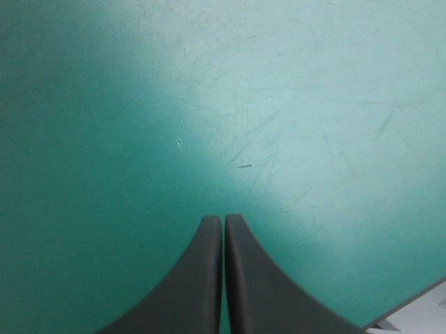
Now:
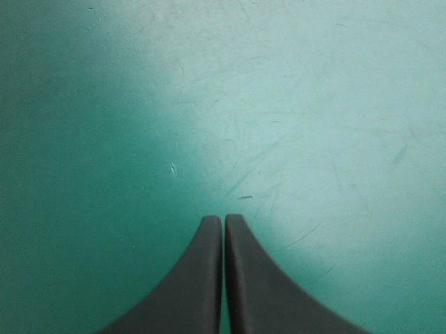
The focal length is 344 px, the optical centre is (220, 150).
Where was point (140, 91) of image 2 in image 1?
[146, 72]
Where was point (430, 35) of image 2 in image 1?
[414, 11]
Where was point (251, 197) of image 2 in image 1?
[250, 165]
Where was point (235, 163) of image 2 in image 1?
[235, 136]
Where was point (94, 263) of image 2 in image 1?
[112, 227]
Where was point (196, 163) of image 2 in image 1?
[199, 137]
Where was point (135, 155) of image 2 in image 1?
[144, 131]
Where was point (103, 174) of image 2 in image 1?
[116, 149]
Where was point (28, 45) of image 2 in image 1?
[40, 31]
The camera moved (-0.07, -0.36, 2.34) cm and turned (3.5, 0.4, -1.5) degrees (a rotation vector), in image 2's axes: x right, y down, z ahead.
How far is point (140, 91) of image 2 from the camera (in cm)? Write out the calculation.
Match in image 1: (146, 72)
Lens distortion: small
With the camera's turn undone = (146, 72) rotated by (-3.5, -0.4, 1.5) degrees = (146, 92)
Disparity in x = 146 - 140 = 6 px, too small to triangulate
Depth by eye ≈ 24.7 cm
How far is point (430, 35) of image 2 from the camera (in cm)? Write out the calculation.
Match in image 1: (414, 11)
Lens distortion: small
With the camera's turn undone = (414, 11) rotated by (-3.5, -0.4, 1.5) degrees = (410, 40)
Disparity in x = 410 - 430 = -20 px
Pixels from centre = 410 - 220 = 190 px
Depth = (focal length * move right - pixels from centre * move ahead) / disparity = (344 * (-0.07) - 190 * 2.34) / (-20) = (-24.08 - 444.6) / (-20) = -468.68 / (-20) = 23.4 cm
